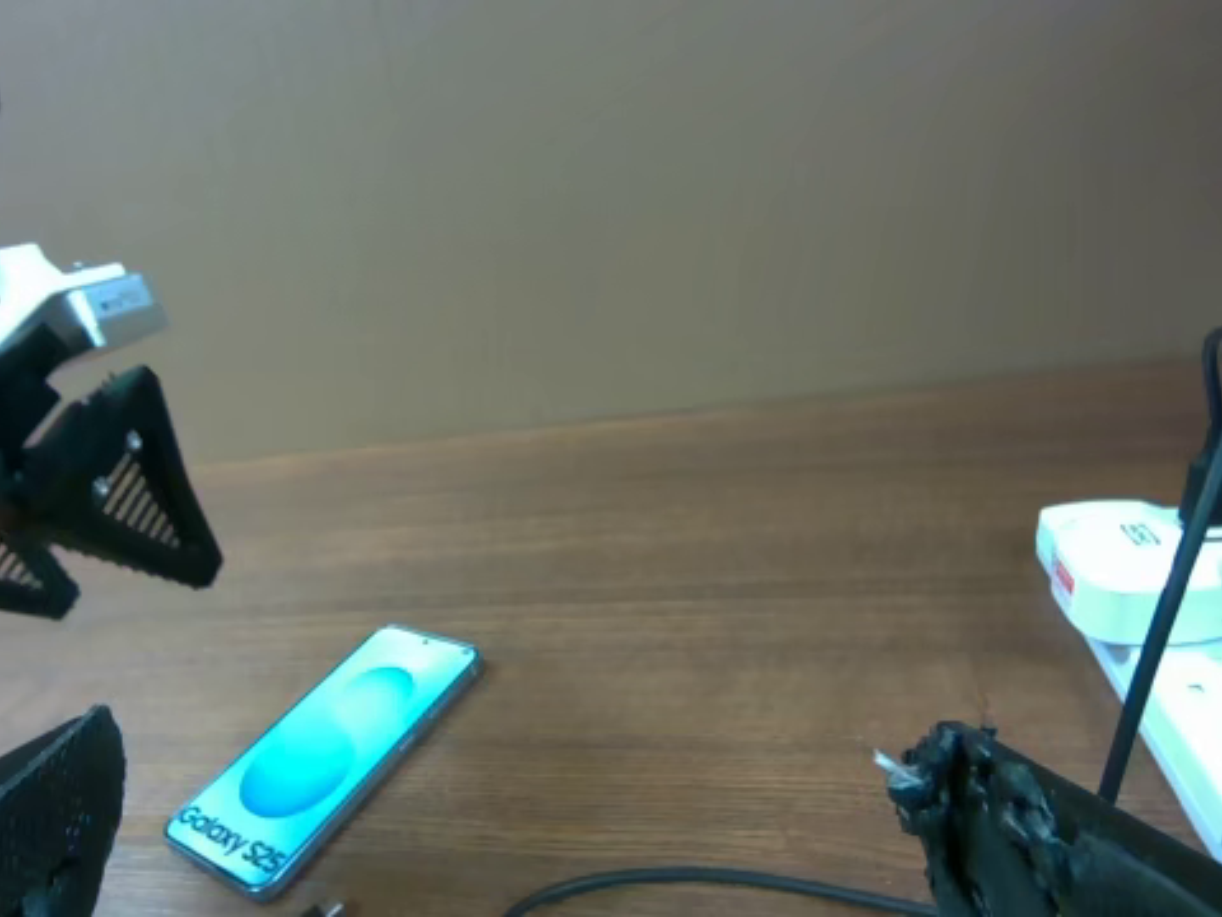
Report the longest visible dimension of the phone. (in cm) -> 14.2 centimeters
